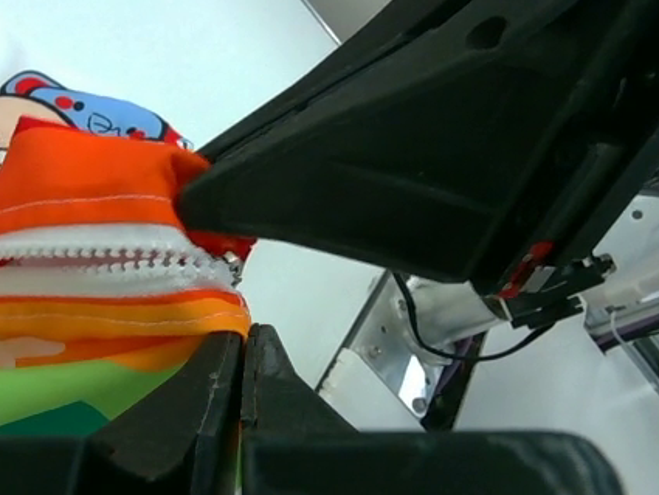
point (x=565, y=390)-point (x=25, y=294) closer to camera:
point (x=25, y=294)
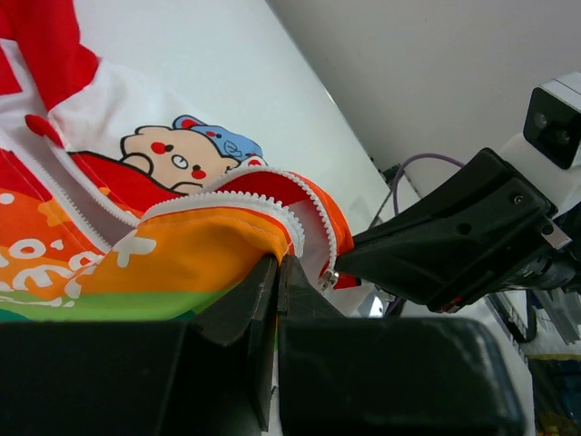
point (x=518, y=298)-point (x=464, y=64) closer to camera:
point (x=464, y=64)
